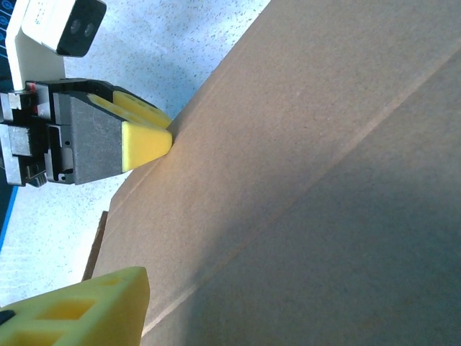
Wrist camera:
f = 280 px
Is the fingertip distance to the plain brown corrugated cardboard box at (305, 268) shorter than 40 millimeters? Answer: Yes.
